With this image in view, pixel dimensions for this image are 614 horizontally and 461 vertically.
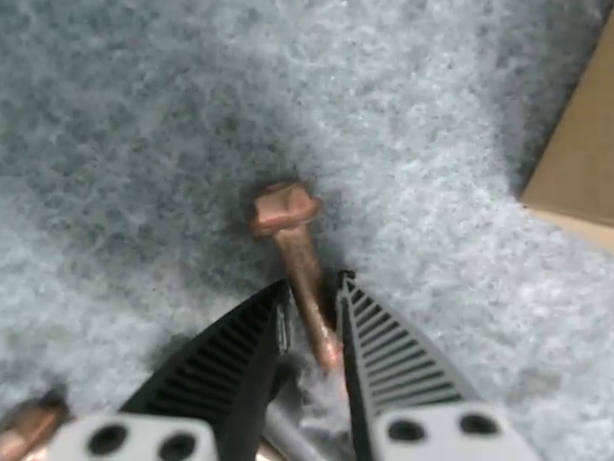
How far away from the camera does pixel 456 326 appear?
13.5 centimetres

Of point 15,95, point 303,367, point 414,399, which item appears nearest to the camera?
point 414,399

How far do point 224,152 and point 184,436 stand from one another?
2.79 inches

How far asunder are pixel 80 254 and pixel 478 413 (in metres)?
0.104

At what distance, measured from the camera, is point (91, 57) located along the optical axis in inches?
4.31

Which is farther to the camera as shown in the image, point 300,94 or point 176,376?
point 300,94

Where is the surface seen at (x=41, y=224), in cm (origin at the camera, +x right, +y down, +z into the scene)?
(-7.1, -0.1, 11.5)

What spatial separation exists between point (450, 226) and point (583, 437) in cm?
9.2

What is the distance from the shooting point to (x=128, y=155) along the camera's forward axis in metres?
0.115

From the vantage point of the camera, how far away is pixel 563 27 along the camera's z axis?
122 millimetres

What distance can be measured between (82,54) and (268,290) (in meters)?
0.076

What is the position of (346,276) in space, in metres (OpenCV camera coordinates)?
(0.011, 0.013, 0.120)

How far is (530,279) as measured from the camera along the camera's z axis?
135 mm

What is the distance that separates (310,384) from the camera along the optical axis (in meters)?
0.132

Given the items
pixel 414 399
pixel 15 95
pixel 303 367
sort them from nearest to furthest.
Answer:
pixel 414 399 < pixel 15 95 < pixel 303 367

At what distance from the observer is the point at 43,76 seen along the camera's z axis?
10.9 cm

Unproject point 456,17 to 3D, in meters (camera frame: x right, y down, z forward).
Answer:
(0.041, -0.058, 0.118)

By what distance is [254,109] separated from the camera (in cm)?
11.6

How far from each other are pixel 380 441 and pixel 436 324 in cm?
6.7

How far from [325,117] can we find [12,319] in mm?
102

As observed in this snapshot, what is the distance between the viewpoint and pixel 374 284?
0.424 ft

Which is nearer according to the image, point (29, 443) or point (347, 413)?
point (29, 443)

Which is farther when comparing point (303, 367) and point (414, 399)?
point (303, 367)
